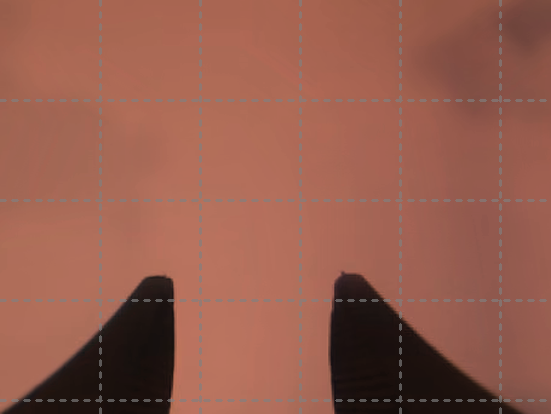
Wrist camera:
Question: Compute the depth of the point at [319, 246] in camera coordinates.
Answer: I'd say 14 inches.

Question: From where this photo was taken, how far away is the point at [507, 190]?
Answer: It's about 14 inches away.

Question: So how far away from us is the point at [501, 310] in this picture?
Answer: Close to 14 inches.

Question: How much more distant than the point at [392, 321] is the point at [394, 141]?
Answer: Just about 10 inches.

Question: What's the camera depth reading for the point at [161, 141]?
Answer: Roughly 15 inches from the viewpoint.

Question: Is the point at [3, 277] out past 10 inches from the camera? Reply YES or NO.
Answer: YES.

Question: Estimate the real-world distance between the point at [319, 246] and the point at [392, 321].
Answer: Roughly 10 inches.

